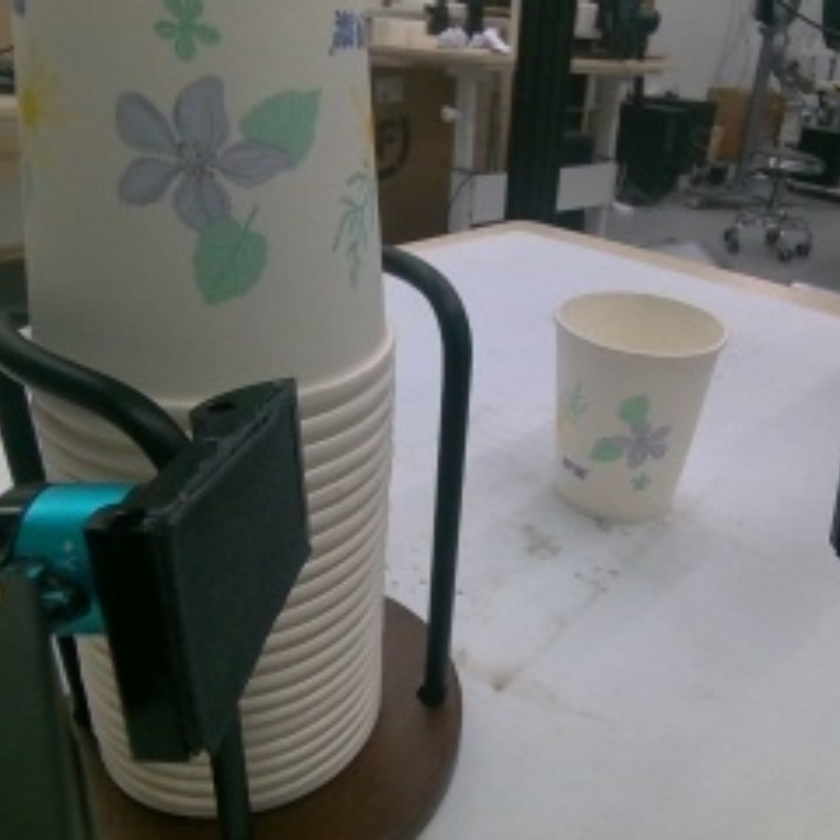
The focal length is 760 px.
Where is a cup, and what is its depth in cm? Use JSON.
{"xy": [614, 456], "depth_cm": 30.2}
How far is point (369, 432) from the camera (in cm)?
15.3
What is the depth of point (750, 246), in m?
3.348
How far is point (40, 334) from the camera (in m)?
0.131
